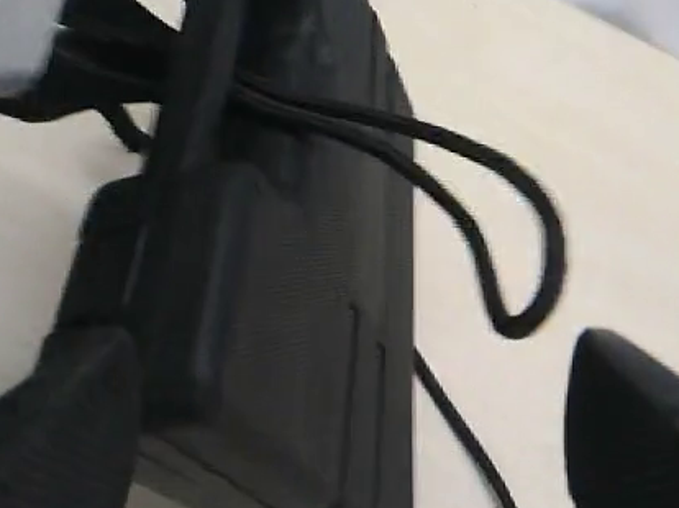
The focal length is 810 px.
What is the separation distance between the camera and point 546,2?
2.200ft

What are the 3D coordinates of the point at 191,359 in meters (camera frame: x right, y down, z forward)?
(-0.035, 0.024, 0.190)

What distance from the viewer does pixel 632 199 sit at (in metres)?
0.57

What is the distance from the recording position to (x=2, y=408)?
0.09 meters

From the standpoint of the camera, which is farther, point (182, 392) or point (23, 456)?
point (182, 392)

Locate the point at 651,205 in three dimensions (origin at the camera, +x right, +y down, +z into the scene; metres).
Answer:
(0.218, -0.034, 0.569)

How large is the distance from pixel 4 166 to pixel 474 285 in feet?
0.94

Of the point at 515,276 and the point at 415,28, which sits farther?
the point at 415,28

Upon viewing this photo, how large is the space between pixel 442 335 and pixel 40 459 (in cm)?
39.8

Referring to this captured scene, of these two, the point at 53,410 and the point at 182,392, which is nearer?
the point at 53,410

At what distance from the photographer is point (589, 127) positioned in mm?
598

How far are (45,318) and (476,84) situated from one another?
1.138ft

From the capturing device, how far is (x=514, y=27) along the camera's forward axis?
64.2 cm

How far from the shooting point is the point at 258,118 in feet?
0.82

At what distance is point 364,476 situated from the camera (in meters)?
0.30

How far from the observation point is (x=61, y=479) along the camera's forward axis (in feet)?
0.31

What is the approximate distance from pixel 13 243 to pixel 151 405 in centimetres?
28.5
